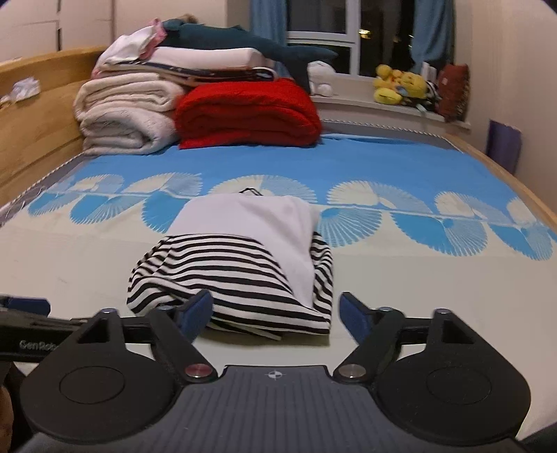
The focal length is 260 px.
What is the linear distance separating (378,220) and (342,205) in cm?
9.5

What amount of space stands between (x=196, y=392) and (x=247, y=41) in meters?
1.220

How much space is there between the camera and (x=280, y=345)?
30.3cm

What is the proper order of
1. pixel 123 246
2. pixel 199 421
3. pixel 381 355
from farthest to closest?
1. pixel 123 246
2. pixel 381 355
3. pixel 199 421

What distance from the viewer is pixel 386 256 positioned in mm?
443

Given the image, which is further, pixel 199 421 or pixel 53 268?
pixel 53 268

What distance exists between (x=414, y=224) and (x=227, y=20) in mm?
1454

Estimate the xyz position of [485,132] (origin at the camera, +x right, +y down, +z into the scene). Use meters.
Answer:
(1.170, -0.569, 1.031)

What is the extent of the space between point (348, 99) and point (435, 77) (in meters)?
0.833

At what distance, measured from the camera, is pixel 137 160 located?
92.0 centimetres

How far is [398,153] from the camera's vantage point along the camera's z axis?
937 mm

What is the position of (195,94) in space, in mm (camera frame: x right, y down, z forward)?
(-322, -549, 888)

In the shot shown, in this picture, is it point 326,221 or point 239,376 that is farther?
point 326,221

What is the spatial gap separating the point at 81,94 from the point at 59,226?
0.843 meters

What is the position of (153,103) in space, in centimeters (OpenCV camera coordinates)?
(-52.7, -55.4, 91.9)

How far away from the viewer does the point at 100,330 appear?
0.072 meters

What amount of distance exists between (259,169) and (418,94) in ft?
3.858

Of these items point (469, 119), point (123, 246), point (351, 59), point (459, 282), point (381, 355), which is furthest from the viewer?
point (351, 59)

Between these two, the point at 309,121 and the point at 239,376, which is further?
the point at 309,121

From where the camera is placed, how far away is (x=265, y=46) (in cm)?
91.0

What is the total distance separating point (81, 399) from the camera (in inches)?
1.44

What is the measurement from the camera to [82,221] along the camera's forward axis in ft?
1.814

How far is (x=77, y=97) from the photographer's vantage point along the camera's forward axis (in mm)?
892
